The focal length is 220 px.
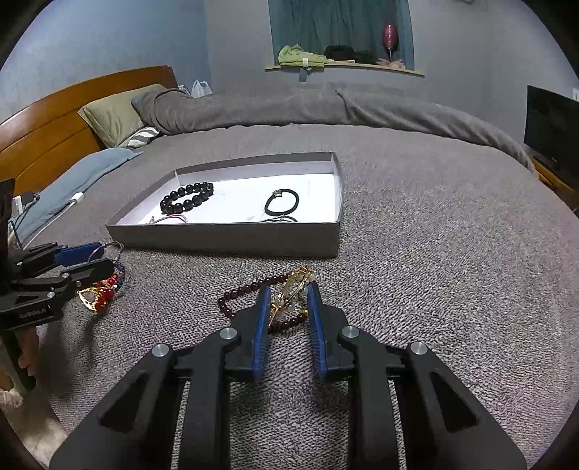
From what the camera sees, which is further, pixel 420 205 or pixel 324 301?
pixel 420 205

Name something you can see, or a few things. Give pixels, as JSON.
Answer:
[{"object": "dark red bead bracelet", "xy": [239, 294]}, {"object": "wooden headboard", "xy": [53, 119]}, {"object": "gold bracelet", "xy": [290, 293]}]

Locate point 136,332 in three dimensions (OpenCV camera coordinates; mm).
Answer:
(-117, 75, 134)

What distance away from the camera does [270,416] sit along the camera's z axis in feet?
0.308

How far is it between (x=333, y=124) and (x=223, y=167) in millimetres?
496

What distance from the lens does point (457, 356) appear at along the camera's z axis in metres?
0.097

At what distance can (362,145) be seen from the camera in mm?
456

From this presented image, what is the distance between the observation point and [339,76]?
5.702ft

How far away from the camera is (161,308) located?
0.154 metres

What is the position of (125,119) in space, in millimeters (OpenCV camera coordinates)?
(-874, -640, 848)

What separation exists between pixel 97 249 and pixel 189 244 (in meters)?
0.110

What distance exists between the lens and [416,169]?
1.097 ft

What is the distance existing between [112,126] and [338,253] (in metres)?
1.303

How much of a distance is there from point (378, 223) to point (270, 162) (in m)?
0.200

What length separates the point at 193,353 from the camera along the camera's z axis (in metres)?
0.062

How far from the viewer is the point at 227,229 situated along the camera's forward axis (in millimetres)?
187

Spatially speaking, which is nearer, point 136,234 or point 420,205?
point 136,234

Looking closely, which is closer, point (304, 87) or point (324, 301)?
point (324, 301)
